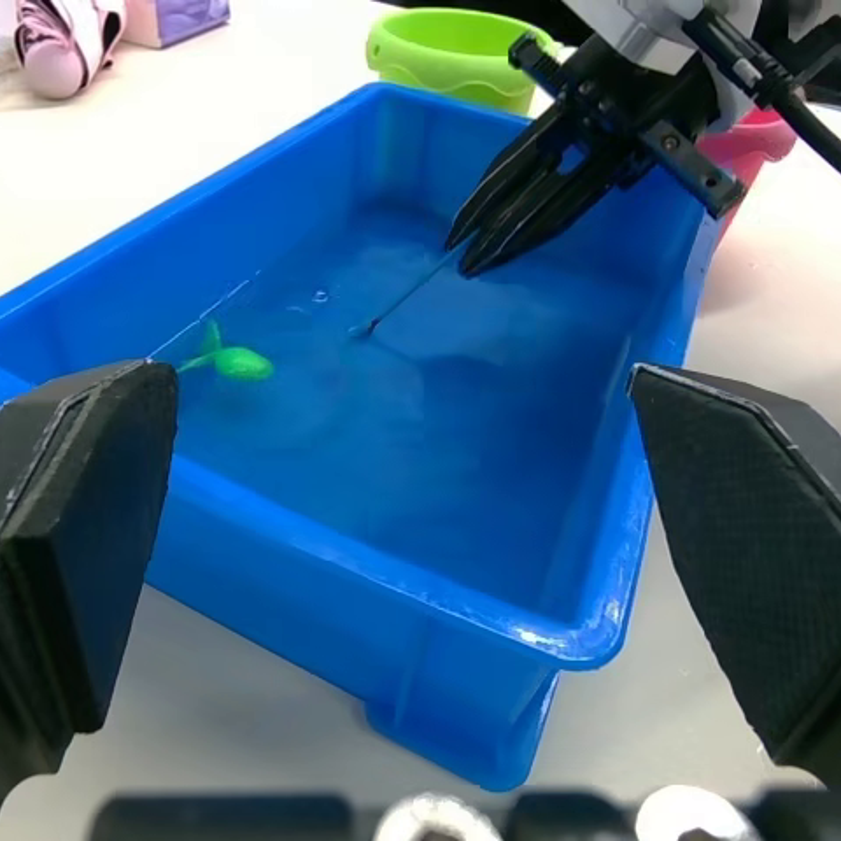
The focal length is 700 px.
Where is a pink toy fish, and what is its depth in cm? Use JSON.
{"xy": [65, 39], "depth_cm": 52.5}
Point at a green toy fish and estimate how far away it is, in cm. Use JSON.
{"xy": [237, 363], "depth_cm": 28.0}
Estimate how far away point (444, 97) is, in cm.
36.4
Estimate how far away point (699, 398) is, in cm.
8.1
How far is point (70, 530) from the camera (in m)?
0.062
